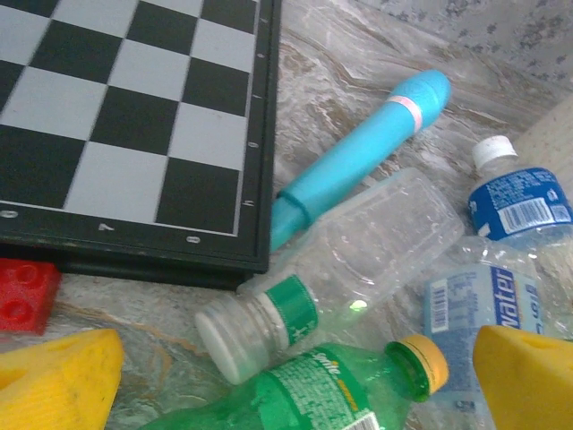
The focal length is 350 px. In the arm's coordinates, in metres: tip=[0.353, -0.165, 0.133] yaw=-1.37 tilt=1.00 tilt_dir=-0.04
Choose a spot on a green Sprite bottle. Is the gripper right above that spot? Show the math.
Green Sprite bottle: at (304, 399)
Going straight down, the gripper lands at: (236, 372)
Offset right in the picture ≈ 0.025 m
Offset up in the picture ≈ -0.010 m
Picture right, in the arm's axes = (cos(yaw), sin(yaw)) = (cos(-1.37), sin(-1.37)) = (0.199, -0.980)
Picture up, in the arm's axes = (-sin(yaw), cos(yaw)) = (0.980, 0.199)
Move = offset right × picture right + offset up × picture up = 0.025 × (0.199, -0.980) + (-0.010) × (0.980, 0.199) = (-0.005, -0.026) m
New position = tip + move = (0.353, -0.165) + (-0.005, -0.026) = (0.348, -0.191) m
Length of the move = √((-0.005)² + (-0.026)²) = 0.026 m
Lined up (within 0.02 m)? 0.026 ≥ 0.02, so no
